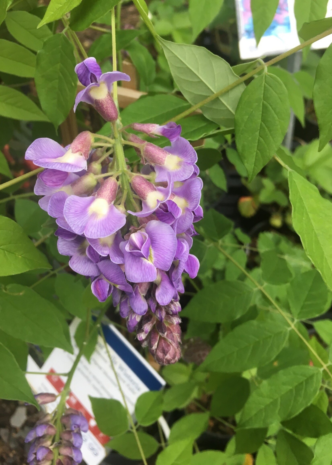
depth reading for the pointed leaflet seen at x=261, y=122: 20 centimetres
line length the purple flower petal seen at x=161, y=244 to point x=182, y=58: 9 centimetres
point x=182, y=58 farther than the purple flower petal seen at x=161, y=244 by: 4 centimetres
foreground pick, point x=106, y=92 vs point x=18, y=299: point x=106, y=92
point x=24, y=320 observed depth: 23 centimetres
